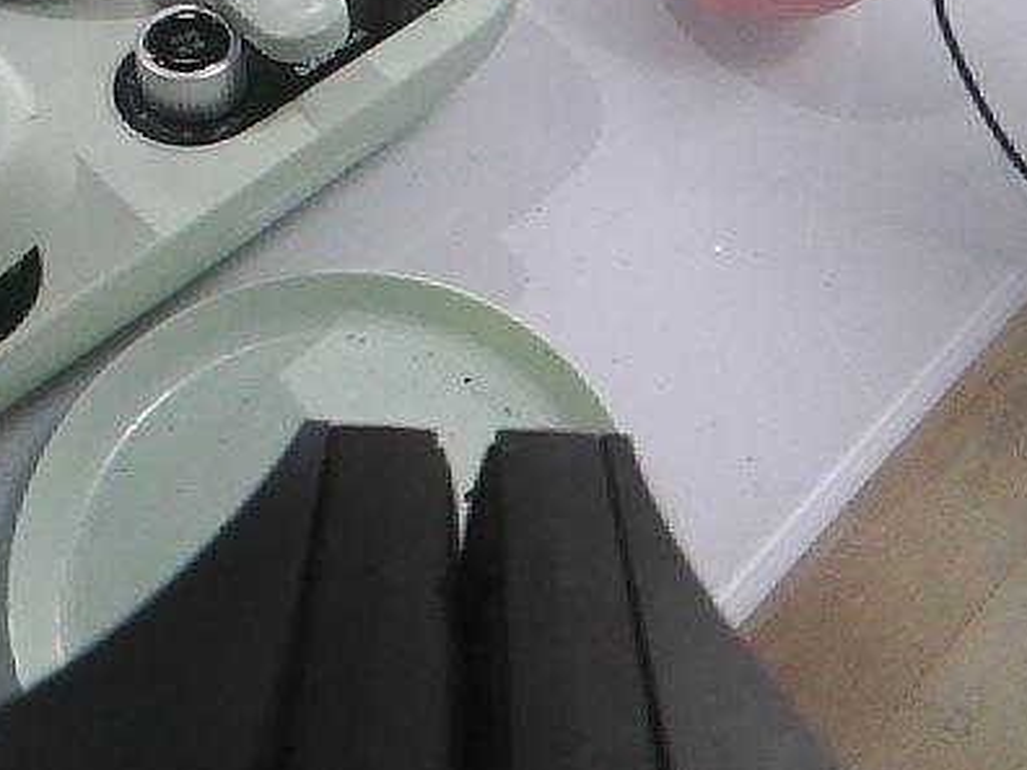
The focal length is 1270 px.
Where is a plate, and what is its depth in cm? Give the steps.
Pixel: (182, 426)
Endpoints: (14, 536), (514, 319)
Apparent span = √((514 − 14)² + (536 − 319)²) = 545 px
Actual span ≈ 16.4 cm
Distance = focal length × actual span ÷ apparent span = 1270 × 16.4 ÷ 545 = 38.2 cm
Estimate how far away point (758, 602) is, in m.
0.391
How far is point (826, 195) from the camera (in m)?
0.480
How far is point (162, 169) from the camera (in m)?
0.396
